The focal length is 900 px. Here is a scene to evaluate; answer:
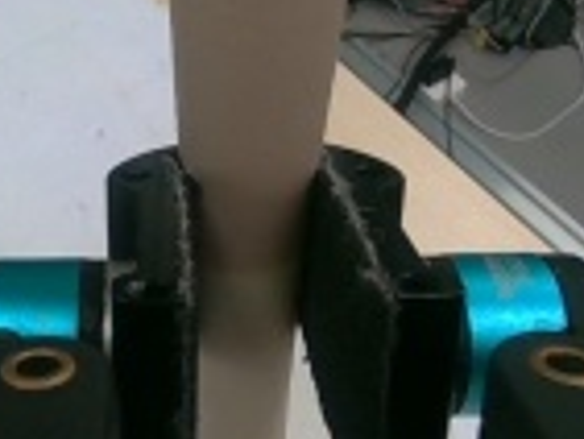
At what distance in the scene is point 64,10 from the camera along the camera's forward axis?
22.78 inches

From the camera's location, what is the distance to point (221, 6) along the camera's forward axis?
0.265 feet

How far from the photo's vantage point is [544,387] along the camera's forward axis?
0.229 feet

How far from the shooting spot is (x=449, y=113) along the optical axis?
147.6cm

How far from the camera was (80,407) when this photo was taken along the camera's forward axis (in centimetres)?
6.3

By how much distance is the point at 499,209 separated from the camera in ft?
1.70

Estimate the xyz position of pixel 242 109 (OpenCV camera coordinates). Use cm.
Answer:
(-0.5, -1.1, 8.8)

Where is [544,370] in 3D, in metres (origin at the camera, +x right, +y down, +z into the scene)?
(0.019, 0.011, 0.072)

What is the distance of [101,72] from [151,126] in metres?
0.06

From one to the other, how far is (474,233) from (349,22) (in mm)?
1164

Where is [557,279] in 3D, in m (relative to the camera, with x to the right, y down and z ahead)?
(0.023, 0.005, 0.086)

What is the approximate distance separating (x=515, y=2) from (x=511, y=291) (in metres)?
1.59

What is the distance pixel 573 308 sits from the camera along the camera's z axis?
0.273ft

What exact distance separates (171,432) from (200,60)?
0.114 ft

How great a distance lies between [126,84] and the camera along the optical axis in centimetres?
54.0

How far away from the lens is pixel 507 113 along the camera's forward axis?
1490 mm
